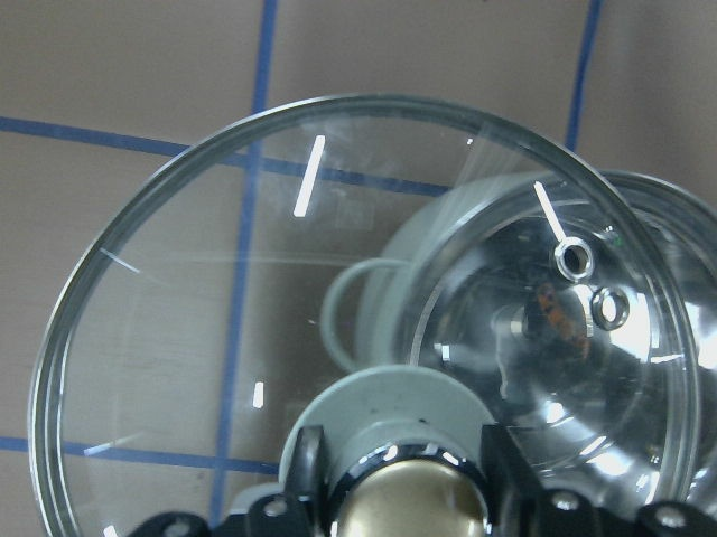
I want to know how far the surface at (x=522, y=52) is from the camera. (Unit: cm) Its depth is about 40.2 cm.
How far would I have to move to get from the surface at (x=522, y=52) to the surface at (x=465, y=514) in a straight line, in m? Roughly 0.368 m in a straight line.
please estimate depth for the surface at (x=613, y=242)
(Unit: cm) 22.9 cm, roughly.
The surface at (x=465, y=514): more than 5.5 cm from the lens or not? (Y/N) Y
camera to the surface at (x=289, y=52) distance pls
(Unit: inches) About 15.2 in from the camera.
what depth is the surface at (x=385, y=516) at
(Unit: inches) About 5.2 in from the camera.
